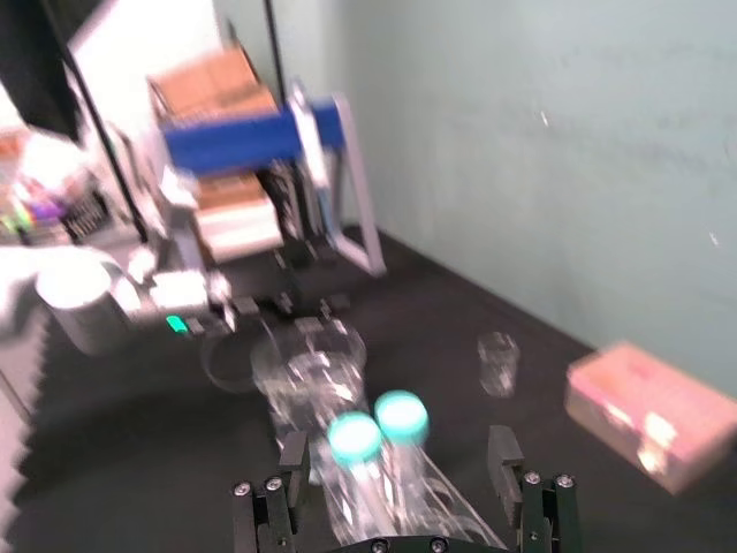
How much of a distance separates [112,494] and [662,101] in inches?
33.29

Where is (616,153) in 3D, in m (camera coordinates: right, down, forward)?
(0.400, -0.214, 0.739)

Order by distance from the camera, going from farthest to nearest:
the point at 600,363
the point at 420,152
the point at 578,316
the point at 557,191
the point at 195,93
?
the point at 195,93 → the point at 420,152 → the point at 578,316 → the point at 557,191 → the point at 600,363

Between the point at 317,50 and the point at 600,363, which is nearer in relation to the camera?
the point at 600,363

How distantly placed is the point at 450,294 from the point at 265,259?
0.367m

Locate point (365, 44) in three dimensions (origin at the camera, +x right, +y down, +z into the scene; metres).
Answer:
(-0.021, -0.673, 1.268)

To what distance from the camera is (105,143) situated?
1.118 m

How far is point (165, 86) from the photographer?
66.23 inches

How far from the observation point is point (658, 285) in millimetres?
749

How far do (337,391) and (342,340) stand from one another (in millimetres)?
66

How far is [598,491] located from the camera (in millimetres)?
386

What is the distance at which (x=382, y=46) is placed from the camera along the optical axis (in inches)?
47.30

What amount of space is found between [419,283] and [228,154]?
13.51 inches

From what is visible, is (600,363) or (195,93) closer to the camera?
(600,363)

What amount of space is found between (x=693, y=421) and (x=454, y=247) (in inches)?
33.98

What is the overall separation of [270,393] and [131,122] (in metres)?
2.545

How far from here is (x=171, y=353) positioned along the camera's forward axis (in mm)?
618

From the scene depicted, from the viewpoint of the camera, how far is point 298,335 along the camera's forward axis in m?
0.428

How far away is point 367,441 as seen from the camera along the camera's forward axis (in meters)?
0.294

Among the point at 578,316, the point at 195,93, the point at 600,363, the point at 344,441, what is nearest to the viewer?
the point at 344,441

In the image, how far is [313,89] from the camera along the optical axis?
64.84 inches

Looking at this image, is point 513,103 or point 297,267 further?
point 513,103

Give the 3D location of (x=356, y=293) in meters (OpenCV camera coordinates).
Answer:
(-0.026, 0.015, 0.717)
